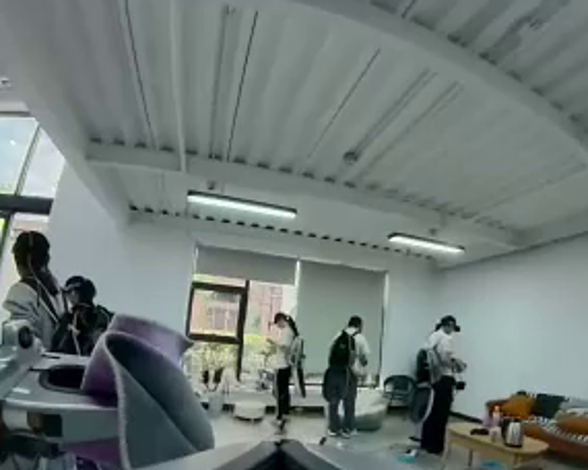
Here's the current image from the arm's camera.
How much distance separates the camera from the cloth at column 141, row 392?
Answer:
roughly 0.2 m
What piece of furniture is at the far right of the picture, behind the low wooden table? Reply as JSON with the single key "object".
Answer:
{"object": "sofa"}
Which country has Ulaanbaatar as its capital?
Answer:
Ulaanbaatar is the capital of Mongolia.
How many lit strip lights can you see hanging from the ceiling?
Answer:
Two strip lights
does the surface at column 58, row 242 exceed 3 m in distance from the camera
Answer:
yes
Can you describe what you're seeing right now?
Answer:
I see a bright white room with a ribbed ceiling, where several people wearing backpacks stand about near the windows, a low table and some furniture, with a purple and grey curved object close to the camera.
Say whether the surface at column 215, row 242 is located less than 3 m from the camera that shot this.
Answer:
no
